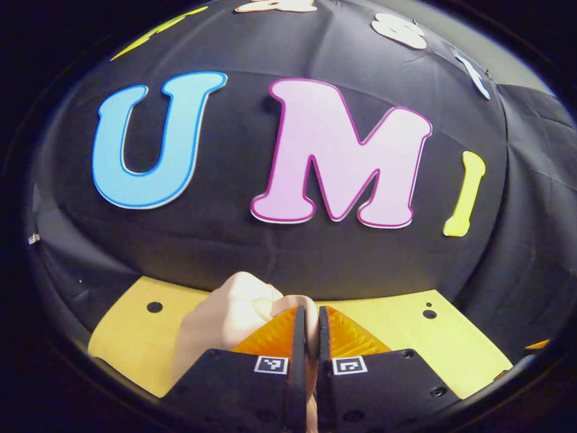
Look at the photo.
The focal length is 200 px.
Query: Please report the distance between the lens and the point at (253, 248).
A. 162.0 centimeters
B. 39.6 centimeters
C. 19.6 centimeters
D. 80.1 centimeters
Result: B.
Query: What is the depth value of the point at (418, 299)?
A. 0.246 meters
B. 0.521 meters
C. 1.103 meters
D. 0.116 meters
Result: B.
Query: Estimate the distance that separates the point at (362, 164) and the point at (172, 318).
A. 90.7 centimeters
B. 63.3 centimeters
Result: B.
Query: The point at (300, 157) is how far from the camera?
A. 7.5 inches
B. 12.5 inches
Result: B.
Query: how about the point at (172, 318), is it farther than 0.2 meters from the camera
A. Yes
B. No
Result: A.
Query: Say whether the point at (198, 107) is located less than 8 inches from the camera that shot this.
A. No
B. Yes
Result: A.
